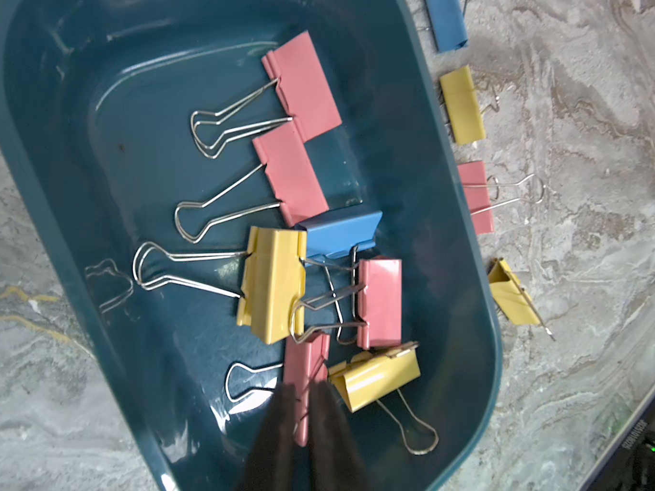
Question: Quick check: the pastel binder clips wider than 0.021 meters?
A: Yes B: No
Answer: A: Yes

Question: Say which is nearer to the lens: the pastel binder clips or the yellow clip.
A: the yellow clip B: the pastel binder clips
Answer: B: the pastel binder clips

